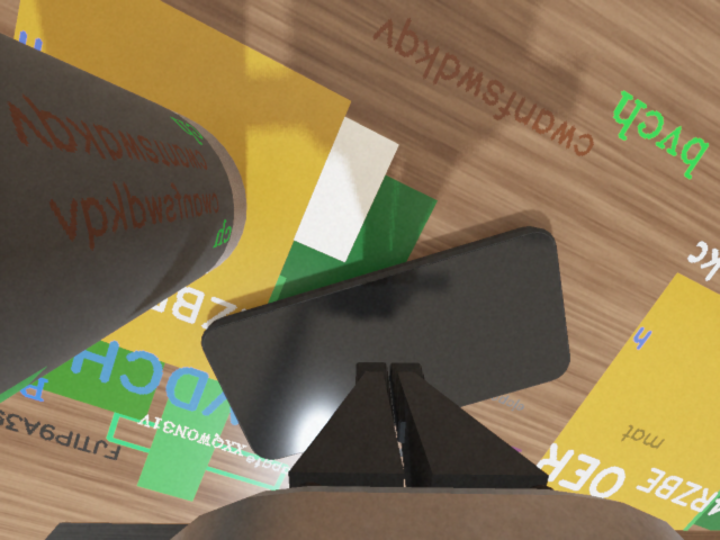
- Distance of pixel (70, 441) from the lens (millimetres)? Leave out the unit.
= 147
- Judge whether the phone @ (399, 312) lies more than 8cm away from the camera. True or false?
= true
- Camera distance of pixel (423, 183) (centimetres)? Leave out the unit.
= 12.4
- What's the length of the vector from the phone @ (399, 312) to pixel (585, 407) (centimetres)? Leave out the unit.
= 11.6
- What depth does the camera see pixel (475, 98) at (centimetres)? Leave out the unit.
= 11.7
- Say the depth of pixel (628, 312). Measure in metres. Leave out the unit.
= 0.144
